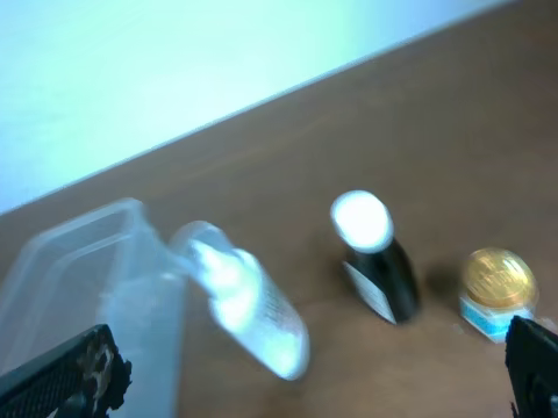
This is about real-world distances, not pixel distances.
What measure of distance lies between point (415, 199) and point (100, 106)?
1.714ft

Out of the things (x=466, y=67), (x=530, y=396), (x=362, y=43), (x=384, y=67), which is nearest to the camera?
(x=530, y=396)

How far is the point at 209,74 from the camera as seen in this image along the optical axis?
0.605m

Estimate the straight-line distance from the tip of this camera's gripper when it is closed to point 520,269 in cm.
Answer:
19.3

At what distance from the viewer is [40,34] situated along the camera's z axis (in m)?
0.543

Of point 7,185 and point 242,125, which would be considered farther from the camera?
point 7,185

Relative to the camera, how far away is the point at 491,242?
298 millimetres

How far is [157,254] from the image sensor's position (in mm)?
382

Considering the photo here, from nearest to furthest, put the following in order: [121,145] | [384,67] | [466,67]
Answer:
[466,67] → [384,67] → [121,145]

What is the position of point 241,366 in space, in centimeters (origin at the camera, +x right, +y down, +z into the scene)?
(-3.1, 13.1, 31.4)

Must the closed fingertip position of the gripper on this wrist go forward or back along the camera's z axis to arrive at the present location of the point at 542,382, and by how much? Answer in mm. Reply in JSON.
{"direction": "back", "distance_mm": 23}

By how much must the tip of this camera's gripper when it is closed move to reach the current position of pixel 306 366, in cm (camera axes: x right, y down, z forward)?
(1.7, 8.7, 19.6)

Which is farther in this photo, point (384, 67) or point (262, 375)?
point (384, 67)

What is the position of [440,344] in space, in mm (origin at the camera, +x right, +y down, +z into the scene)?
(115, 96, 262)

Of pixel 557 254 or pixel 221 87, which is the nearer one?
pixel 557 254

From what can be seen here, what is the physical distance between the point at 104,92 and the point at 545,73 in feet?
2.008

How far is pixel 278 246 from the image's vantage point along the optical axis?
39.0cm

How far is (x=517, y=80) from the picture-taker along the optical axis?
0.417 m

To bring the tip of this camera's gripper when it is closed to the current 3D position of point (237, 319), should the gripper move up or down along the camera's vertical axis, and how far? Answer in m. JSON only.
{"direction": "down", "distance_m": 0.032}

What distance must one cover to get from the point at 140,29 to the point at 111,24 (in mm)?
39

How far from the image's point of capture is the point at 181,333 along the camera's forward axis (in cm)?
36.3

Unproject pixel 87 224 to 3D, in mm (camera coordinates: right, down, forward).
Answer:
(-188, 15, 380)

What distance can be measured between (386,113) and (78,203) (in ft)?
1.665

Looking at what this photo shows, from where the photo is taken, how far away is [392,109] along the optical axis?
1.547 feet

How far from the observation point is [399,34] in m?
0.582

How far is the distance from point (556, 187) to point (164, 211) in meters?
0.443

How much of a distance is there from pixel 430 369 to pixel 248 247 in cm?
21.6
